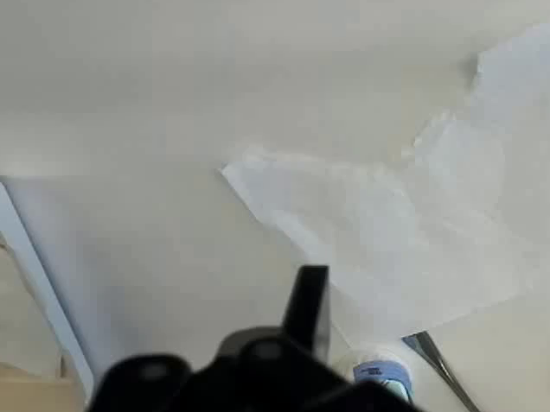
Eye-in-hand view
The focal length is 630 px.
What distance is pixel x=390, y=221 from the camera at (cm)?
41.0 centimetres
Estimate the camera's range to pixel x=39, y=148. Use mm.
445 millimetres
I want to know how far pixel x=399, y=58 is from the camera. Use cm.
35.5 centimetres
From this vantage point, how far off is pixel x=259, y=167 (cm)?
41.3 centimetres
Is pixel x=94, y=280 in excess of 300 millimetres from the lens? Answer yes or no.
yes
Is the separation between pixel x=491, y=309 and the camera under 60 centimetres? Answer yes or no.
yes
